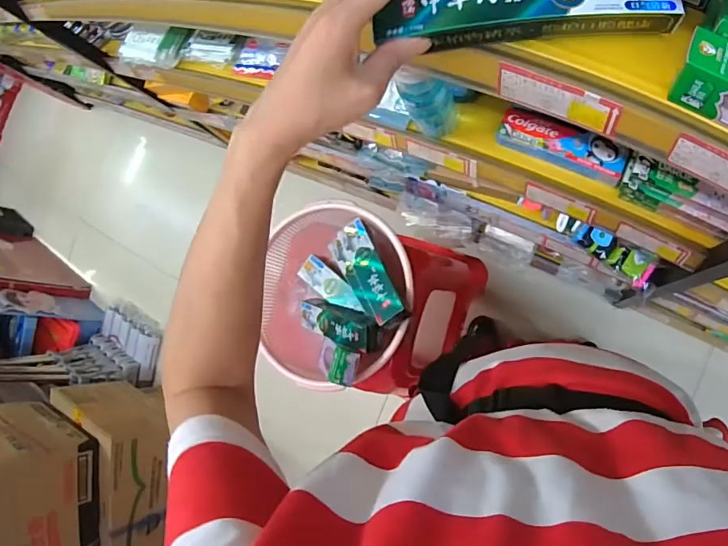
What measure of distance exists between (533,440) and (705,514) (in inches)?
4.66

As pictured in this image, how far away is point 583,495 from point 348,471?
0.458ft

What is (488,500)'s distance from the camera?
0.228 m

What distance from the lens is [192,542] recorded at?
20.9 centimetres

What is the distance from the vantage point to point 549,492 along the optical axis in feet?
0.749

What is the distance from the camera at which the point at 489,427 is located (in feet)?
0.994

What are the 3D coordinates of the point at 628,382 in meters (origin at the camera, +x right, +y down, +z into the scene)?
(0.227, 0.095, 0.377)

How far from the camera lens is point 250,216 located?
1.009ft

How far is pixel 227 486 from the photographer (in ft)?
0.796

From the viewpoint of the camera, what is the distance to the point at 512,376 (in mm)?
408

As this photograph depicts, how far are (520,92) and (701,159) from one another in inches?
5.65

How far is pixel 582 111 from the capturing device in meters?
0.319

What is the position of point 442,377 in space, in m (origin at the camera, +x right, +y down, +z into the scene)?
(0.074, 0.100, 0.460)

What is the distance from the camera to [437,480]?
24.8 cm

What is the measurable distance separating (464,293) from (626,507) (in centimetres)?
100.7

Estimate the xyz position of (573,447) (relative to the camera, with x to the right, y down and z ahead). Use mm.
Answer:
(125, 108, 268)
